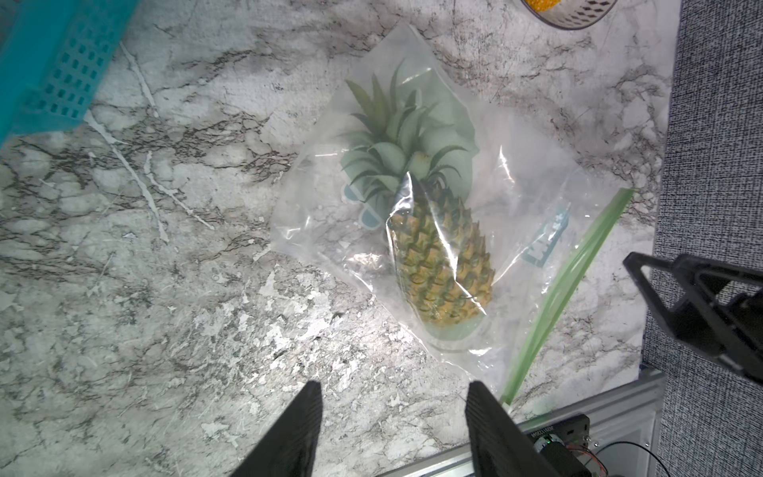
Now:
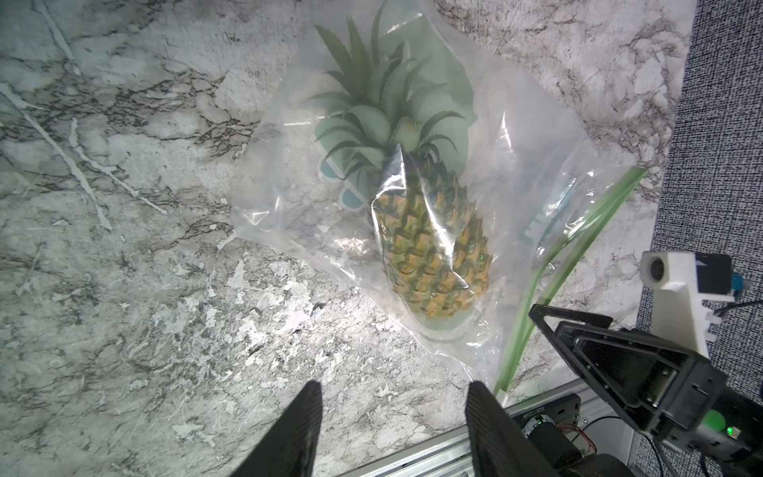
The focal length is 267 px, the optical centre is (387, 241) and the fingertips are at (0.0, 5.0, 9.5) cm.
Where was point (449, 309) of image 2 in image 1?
[455, 317]
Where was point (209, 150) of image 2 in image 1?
[252, 176]
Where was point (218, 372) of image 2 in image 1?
[245, 374]
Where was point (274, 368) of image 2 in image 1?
[295, 372]
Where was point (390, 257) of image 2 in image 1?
[403, 269]
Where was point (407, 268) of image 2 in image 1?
[418, 279]
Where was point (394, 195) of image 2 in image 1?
[408, 215]
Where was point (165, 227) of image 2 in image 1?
[212, 240]
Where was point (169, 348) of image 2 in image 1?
[205, 349]
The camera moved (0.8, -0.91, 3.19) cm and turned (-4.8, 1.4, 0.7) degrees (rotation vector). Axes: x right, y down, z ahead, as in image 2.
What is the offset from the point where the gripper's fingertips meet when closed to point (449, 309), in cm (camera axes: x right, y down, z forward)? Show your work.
Match in image 1: (455, 317)
Lens distortion: small
With the camera's turn undone = (455, 317) rotated by (4.8, -1.4, -0.7) degrees = (448, 292)
Shift in y = 292 - 309 = -17 px
Pixels from centre = 292 - 241 = 51 px
Depth = (focal length * move down - pixels from centre * move ahead) / shift = (267 * (-0.91) - 51 * 3.19) / (-17) = (-242.97 - 162.69) / (-17) = -405.66 / (-17) = 23.9 cm
Right of the camera ≈ 5.5 cm
Down from the camera ≈ 5.7 cm
From the fingertips = (right, down, depth) - fingertips = (5.5, 5.7, 23.9) - (0.0, 5.0, 9.5) = (5.5, 0.7, 14.4) cm
Between the fingers? no
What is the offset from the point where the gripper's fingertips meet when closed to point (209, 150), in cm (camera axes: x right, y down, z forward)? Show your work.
Match in image 1: (252, 176)
Lens distortion: small
With the camera's turn undone = (252, 176) rotated by (4.8, -1.4, -0.7) degrees = (239, 153)
Shift in x = 239 - 209 = 30 px
Pixels from centre = 239 - 387 = -148 px
Depth = (focal length * move right - pixels from centre * move ahead) / shift = (267 * 0.8 - (-148) * 3.19) / 30 = (213.6 - (-472.12)) / 30 = 685.72 / 30 = 22.9 cm
Right of the camera ≈ -15.4 cm
Down from the camera ≈ -7.4 cm
From the fingertips = (right, down, depth) - fingertips = (-15.4, -7.4, 22.9) - (0.0, 5.0, 9.5) = (-15.4, -12.4, 13.4) cm
Between the fingers? no
